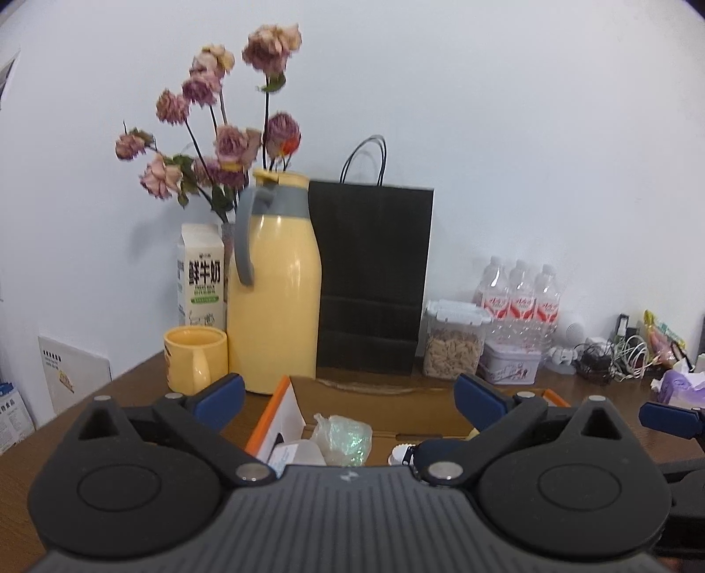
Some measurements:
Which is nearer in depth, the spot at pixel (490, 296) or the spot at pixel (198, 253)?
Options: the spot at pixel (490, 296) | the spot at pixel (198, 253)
the spot at pixel (198, 253)
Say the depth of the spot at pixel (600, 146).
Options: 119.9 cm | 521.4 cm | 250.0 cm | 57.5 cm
57.5 cm
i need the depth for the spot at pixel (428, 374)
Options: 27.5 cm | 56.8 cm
56.8 cm
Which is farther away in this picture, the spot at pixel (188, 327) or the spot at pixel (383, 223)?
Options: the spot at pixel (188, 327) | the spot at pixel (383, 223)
the spot at pixel (383, 223)
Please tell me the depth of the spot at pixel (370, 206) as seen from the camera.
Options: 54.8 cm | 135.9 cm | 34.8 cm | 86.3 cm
54.8 cm
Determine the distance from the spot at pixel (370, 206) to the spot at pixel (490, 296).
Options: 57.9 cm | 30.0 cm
30.0 cm
